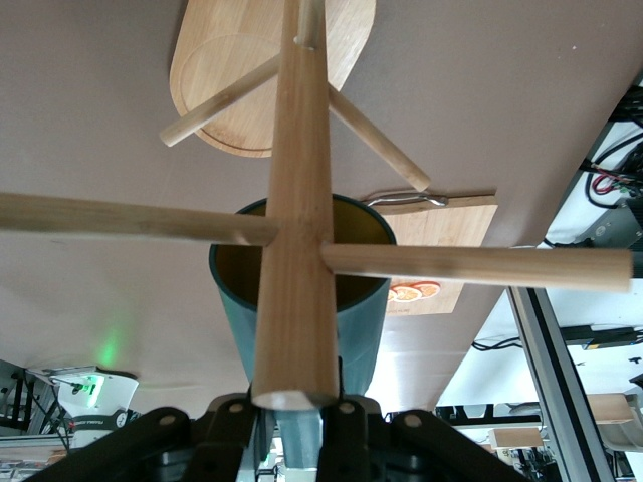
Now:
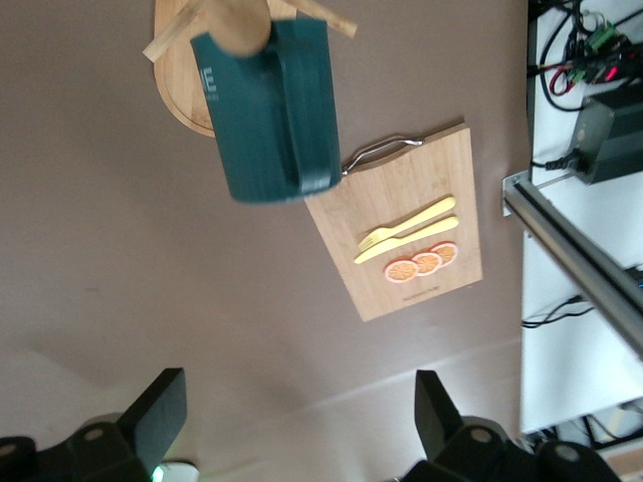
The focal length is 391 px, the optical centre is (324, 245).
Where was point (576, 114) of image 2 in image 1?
[604, 210]
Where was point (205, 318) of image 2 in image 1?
[173, 285]
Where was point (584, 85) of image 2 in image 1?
[626, 193]
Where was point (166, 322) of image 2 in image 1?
[132, 281]
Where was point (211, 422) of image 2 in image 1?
[159, 354]
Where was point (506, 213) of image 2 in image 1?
hidden
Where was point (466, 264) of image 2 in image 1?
[442, 300]
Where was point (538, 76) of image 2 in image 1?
[586, 172]
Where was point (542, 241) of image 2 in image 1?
[521, 325]
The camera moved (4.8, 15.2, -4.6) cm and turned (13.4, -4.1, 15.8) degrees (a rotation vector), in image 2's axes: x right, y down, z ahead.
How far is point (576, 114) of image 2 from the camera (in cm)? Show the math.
Same point in image 1: (604, 210)
Lens distortion: small
Corrected for the turn = (604, 210) rotated by (-13.4, 4.1, -15.8) degrees = (634, 219)
Shift in y = 219 − 114 = 105 px
Pixels from centre = 219 − 245 = -26 px
Depth = (focal length × move down − pixels from centre × move ahead) / shift = (391 × 15.2 − (-26) × (-4.6)) / 105 = (5943.2 − 119.6) / 105 = 5823.6 / 105 = 55.5 cm
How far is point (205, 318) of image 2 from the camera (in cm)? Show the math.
Same point in image 1: (173, 285)
Lens distortion: small
Corrected for the turn = (173, 285) rotated by (-13.4, 4.1, -15.8) degrees = (225, 417)
Shift in y = 417 − 318 = 99 px
Pixels from centre = 417 − 245 = 172 px
Depth = (focal length × move down − pixels from centre × move ahead) / shift = (391 × 15.2 − 172 × (-4.6)) / 99 = (5943.2 − (-791.2)) / 99 = 6734.4 / 99 = 68.0 cm
